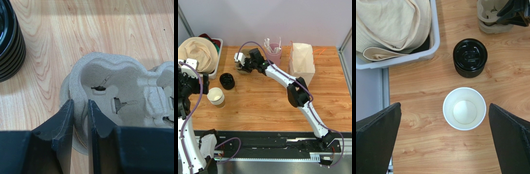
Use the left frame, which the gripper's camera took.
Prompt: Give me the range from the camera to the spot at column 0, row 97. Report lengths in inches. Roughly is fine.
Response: 8 inches

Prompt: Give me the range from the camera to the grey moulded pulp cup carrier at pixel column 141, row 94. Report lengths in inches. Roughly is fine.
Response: 8 inches

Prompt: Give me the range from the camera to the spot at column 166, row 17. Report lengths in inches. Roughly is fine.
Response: 13 inches

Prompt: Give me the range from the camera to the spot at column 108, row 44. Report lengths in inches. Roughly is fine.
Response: 11 inches

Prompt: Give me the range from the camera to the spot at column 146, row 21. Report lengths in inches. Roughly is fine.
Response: 12 inches

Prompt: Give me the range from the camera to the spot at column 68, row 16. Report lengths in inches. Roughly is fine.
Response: 10 inches

